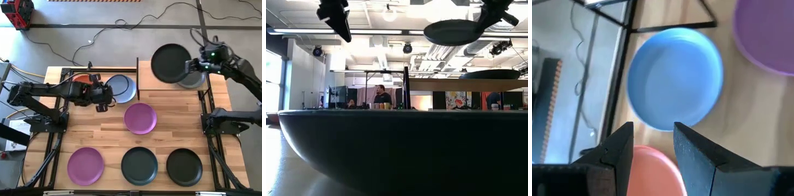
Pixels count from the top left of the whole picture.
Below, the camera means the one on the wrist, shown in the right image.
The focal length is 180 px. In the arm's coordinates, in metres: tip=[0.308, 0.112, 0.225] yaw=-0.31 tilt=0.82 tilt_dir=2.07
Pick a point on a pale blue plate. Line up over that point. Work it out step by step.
Pale blue plate: at (676, 77)
Spot straight below the gripper: (732, 130)
Offset right in the image: about -0.092 m
Offset up in the image: about 0.106 m
Image right, in the arm's axes = (cos(yaw), sin(yaw)) = (cos(-0.31), sin(-0.31)) = (0.952, -0.305)
Image up, in the arm's axes = (-sin(yaw), cos(yaw)) = (0.305, 0.952)
Move = offset right * image right + offset up * image up = -0.092 * (0.952, -0.305) + 0.106 * (0.305, 0.952) = (-0.055, 0.129) m
Goal = tip + move = (0.308, 0.112) + (-0.055, 0.129) = (0.253, 0.241) m
Distance to move = sqrt((-0.055)^2 + 0.129^2) = 0.140 m
Lined up before the move (within 0.02 m)? 0.140 >= 0.02, so no
